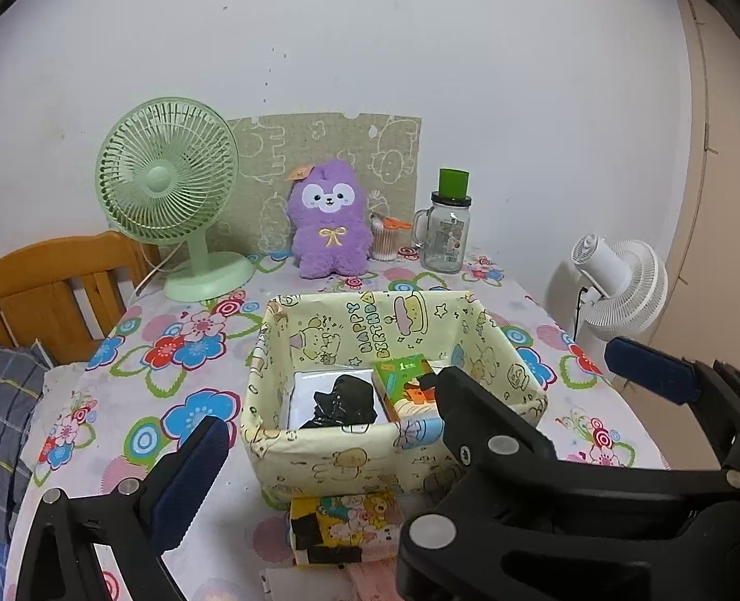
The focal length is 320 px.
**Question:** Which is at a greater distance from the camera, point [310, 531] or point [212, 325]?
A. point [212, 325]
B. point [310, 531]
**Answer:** A

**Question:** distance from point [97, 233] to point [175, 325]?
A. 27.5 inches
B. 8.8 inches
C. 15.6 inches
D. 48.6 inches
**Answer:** C

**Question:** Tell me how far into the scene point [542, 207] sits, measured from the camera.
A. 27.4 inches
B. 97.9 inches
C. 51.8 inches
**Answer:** A

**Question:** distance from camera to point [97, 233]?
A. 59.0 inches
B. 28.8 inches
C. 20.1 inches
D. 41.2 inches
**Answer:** C

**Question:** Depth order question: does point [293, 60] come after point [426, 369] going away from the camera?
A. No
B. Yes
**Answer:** B

